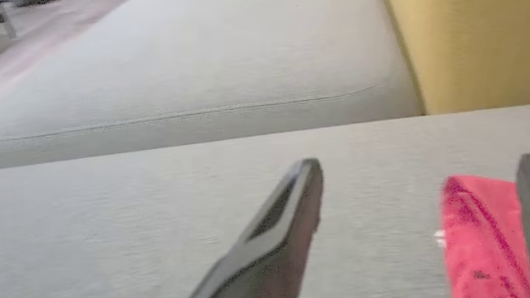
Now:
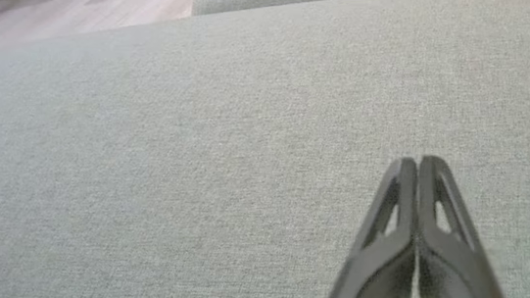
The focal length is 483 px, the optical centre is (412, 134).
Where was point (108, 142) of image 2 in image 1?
out of view
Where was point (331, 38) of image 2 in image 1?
[70, 229]
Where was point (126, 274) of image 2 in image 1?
out of view
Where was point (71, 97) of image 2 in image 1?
out of view
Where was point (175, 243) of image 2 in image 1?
out of view
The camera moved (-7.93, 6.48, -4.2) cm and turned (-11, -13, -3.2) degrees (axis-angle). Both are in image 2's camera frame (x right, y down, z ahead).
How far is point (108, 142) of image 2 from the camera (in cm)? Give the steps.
Same point in image 1: out of view, so can't triangulate
Depth by eye: about 33.1 cm
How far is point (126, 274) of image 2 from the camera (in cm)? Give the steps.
Same point in image 1: out of view, so can't triangulate
Depth by eye: about 24.4 cm
